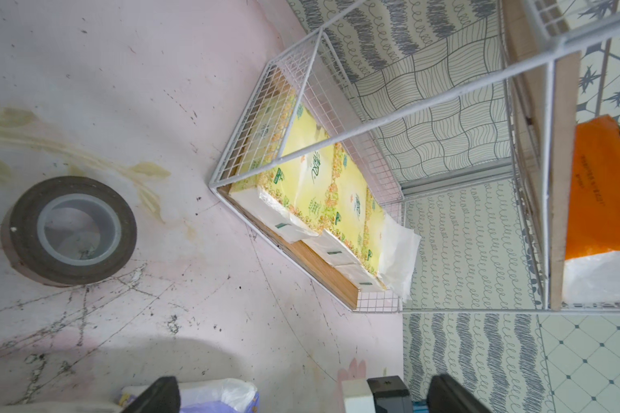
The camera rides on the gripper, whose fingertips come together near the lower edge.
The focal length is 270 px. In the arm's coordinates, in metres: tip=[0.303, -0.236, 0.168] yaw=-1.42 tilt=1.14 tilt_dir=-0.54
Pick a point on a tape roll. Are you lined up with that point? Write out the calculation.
Tape roll: pixel (69, 223)
Going straight down, the gripper lands at: (117, 363)
Offset right in the picture: about -0.048 m
Offset up in the picture: about 0.073 m
Picture right, in the arm's axes = (cos(yaw), sin(yaw)) = (cos(-1.42), sin(-1.42)) = (0.150, -0.989)
Picture up, in the arm's axes = (-sin(yaw), cos(yaw)) = (0.989, 0.150)
Move = offset right * picture right + offset up * picture up = -0.048 * (0.150, -0.989) + 0.073 * (0.989, 0.150) = (0.065, 0.058) m
Target = tip + move = (0.303, -0.236) + (0.065, 0.058) = (0.368, -0.178) m
Distance to move = sqrt(0.065^2 + 0.058^2) = 0.087 m
Lined up (within 0.02 m)? 0.087 >= 0.02, so no
